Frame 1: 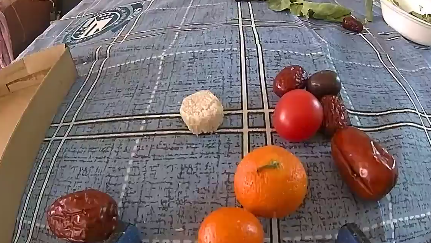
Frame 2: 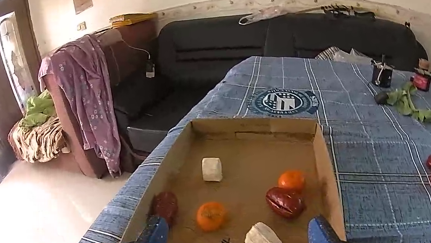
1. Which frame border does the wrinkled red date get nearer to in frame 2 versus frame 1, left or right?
right
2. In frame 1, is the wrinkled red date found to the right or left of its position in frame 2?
left
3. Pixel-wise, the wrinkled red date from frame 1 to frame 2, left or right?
right
